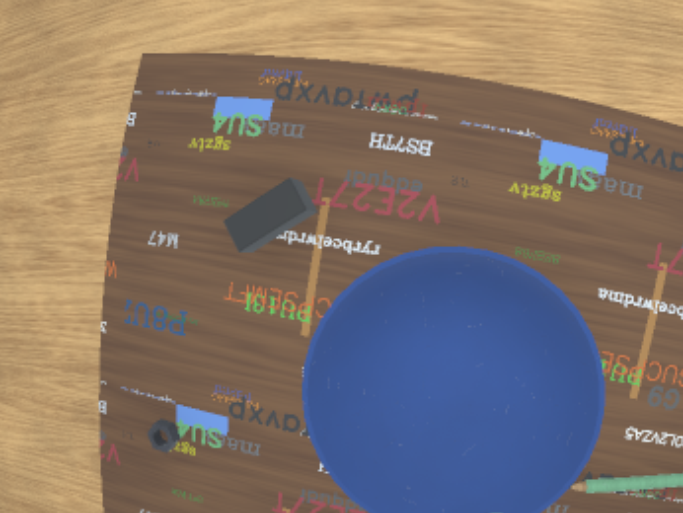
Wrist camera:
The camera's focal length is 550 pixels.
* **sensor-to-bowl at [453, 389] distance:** 12.3 inches
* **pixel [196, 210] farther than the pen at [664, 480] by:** 3.0 inches
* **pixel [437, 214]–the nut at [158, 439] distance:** 9.5 inches
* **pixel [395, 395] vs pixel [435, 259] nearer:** pixel [435, 259]
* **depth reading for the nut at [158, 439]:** 14.2 inches
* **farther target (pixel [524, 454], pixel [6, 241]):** pixel [6, 241]
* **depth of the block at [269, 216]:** 12.4 inches
